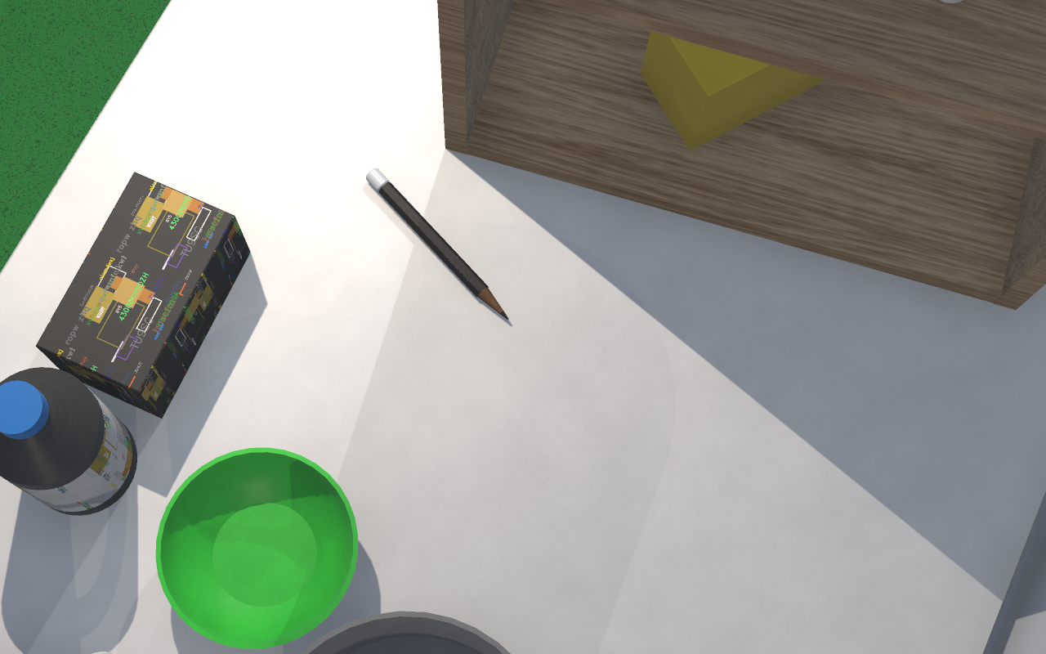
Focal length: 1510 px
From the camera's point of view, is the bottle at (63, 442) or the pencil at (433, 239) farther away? pencil
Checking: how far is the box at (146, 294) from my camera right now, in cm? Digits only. 92.1
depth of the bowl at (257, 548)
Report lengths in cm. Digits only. 94.4
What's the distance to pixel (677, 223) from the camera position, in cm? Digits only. 101.9
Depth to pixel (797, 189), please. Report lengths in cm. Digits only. 101.2
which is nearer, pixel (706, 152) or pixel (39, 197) pixel (706, 152)
